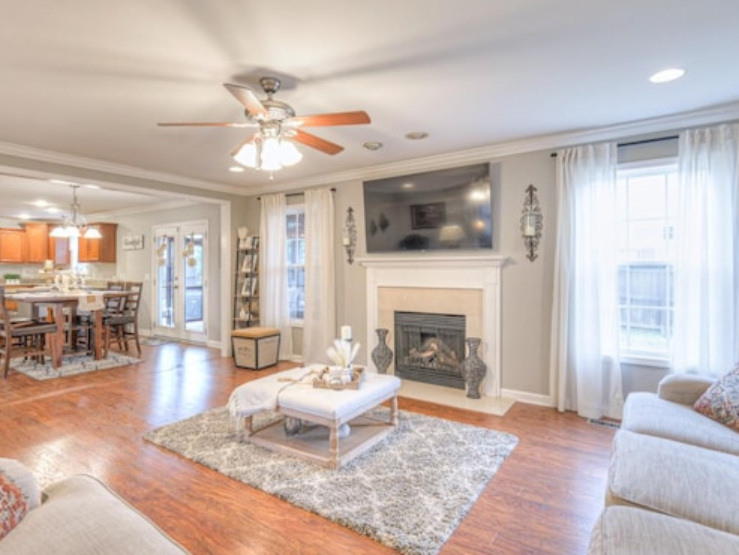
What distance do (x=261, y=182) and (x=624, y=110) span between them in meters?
4.31

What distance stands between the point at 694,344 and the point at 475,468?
2090 mm

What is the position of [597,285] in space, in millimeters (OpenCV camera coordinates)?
(1977, 68, 3775)

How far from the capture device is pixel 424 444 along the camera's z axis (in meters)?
3.15

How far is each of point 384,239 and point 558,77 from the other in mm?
2628

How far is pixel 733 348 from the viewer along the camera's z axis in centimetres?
329

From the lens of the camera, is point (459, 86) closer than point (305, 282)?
Yes

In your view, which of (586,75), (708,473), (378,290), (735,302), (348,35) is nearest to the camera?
(708,473)

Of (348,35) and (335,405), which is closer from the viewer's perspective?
(348,35)

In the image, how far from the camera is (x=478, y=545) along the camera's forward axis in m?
2.08

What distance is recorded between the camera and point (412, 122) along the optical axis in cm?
345

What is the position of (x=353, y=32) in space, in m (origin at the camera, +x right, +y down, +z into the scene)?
(-0.09, -1.24, 2.09)

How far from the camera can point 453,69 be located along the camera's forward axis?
2526mm

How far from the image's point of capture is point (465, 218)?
4424 millimetres

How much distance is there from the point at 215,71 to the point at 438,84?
1406 millimetres

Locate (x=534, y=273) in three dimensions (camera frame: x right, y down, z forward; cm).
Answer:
(160, -4, 418)

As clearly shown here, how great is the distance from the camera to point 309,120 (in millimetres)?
2411

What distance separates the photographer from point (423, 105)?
122 inches

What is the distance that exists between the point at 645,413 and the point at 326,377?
1979mm

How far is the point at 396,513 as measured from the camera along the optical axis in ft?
7.49

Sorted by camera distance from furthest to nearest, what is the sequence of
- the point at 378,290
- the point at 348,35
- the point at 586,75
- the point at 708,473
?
the point at 378,290
the point at 586,75
the point at 348,35
the point at 708,473

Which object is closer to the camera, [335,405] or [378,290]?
[335,405]

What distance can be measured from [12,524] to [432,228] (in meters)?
4.06
